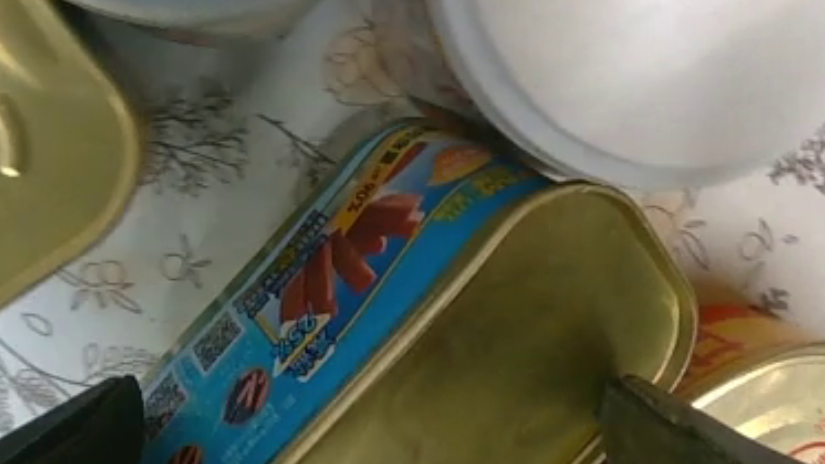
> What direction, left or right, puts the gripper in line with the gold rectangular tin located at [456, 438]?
Right
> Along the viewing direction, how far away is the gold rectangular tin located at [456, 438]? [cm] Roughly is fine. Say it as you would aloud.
Fourteen centimetres
